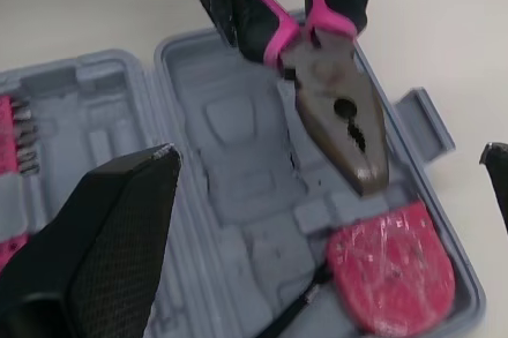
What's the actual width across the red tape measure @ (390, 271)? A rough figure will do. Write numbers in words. two inches
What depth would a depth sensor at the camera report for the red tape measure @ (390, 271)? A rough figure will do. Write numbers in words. eight inches
